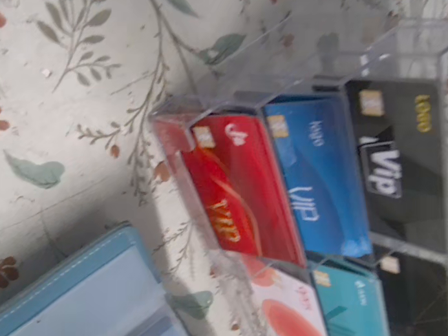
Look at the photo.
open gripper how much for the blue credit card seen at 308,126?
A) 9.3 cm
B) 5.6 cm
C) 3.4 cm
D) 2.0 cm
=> C
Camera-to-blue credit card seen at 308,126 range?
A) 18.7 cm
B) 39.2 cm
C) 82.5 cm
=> A
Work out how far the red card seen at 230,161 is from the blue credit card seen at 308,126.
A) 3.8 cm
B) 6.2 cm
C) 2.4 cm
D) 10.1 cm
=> A
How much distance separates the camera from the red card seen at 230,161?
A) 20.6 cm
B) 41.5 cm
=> A
